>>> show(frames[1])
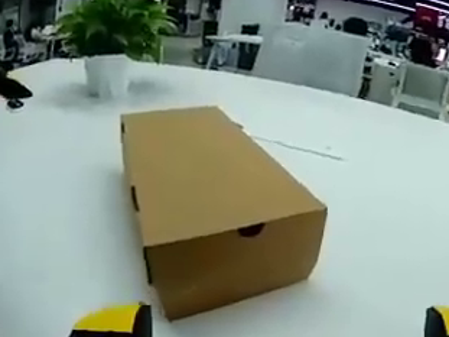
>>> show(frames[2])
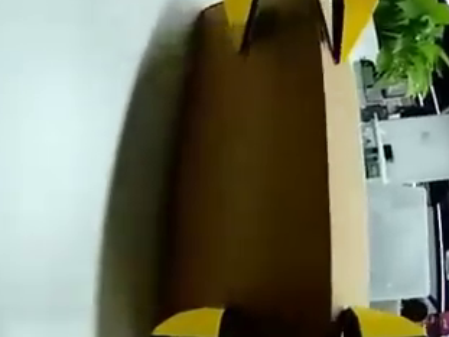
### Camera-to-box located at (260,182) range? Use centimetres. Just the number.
13.3

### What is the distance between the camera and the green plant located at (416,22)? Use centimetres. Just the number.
53.5

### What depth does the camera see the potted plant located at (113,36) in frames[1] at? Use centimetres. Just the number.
73.8

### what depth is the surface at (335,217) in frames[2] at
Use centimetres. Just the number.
11.7

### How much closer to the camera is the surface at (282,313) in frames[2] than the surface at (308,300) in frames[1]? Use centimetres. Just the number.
16.5

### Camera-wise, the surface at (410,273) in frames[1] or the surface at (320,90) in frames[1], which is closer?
surface at (410,273) in frames[1]

